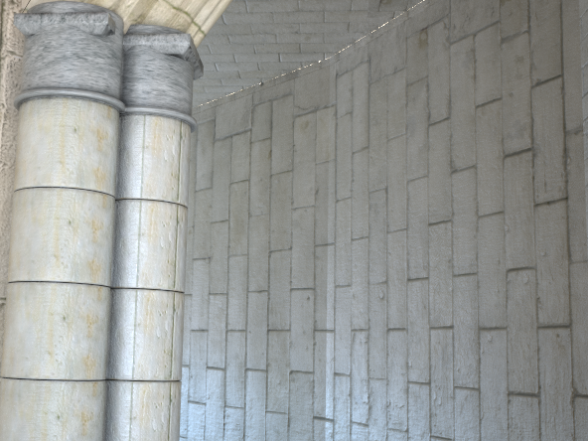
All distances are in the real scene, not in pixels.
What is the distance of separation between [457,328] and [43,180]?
384 centimetres

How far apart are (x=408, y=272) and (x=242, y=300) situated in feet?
7.33

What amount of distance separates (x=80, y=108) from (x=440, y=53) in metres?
4.14

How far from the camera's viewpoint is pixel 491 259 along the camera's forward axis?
208 inches

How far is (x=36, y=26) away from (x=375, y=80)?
466 cm

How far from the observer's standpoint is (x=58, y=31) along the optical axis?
2.17 meters

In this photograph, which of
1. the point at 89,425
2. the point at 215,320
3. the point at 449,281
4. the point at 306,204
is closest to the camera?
the point at 89,425

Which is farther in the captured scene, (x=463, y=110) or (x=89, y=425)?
(x=463, y=110)

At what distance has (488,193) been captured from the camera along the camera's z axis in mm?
5359

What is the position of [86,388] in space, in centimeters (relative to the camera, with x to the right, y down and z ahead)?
(-50, 41, 209)

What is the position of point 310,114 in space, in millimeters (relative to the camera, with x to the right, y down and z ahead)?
(134, -891, 7438)

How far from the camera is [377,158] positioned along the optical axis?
6.51 meters

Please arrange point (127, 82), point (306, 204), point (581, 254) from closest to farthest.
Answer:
1. point (127, 82)
2. point (581, 254)
3. point (306, 204)

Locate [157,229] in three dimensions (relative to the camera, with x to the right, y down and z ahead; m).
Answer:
(-0.35, 0.02, 2.26)

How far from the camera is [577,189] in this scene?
15.5 ft

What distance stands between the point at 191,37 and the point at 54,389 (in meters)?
0.98

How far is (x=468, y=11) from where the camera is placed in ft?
18.6

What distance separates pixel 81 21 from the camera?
2168 mm

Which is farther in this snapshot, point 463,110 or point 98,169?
point 463,110

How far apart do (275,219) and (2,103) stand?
17.6 ft

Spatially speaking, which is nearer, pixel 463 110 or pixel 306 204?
pixel 463 110

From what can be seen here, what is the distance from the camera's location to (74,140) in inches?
84.1

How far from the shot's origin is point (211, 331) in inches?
322
